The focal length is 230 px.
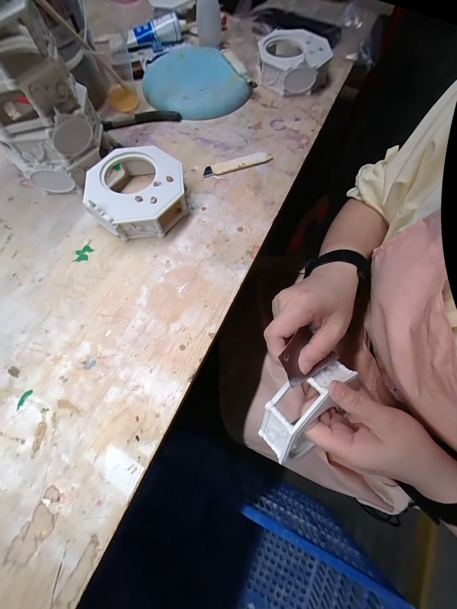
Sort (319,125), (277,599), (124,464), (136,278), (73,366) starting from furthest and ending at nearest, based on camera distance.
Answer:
(277,599), (319,125), (136,278), (73,366), (124,464)

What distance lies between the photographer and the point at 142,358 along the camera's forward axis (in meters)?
0.235

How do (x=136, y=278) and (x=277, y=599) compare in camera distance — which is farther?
(x=277, y=599)

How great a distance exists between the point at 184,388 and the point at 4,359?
0.614ft

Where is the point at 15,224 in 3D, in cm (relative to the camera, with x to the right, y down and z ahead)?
(-27.4, -10.3, 29.4)

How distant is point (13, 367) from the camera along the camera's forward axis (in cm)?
23.0

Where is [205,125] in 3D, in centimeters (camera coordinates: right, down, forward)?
(-3.7, -28.4, 36.3)

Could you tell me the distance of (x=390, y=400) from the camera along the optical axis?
0.283 meters

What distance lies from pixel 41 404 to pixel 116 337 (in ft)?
0.289

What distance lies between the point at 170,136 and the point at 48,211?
0.209m

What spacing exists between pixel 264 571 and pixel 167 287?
3.579 ft

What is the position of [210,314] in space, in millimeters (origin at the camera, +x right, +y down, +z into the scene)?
(-19, 11, 252)

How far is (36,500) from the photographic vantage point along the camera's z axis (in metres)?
0.193

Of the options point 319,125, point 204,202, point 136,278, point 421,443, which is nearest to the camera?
point 421,443

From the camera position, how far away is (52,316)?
250mm

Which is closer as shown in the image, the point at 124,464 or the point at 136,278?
the point at 124,464

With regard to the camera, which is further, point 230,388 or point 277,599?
point 277,599

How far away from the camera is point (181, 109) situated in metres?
0.362

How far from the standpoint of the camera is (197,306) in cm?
25.5

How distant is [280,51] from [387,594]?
1.081 m

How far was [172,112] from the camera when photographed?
360 mm

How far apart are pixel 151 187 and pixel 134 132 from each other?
0.168 metres

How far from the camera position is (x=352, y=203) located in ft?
1.072
